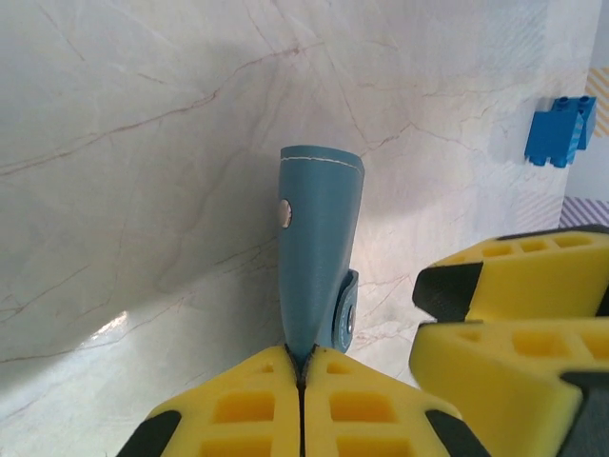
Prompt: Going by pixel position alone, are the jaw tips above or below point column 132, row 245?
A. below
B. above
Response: A

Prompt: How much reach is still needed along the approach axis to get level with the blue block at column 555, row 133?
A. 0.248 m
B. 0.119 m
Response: A

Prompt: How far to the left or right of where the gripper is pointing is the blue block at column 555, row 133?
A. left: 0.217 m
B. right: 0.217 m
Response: B

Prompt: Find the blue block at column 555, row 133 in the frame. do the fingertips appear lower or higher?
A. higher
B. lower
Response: B

